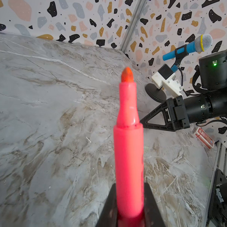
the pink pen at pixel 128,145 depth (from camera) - 58 mm.
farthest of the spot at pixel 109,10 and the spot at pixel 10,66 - The spot at pixel 109,10.
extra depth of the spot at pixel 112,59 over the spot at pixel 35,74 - 266 mm.
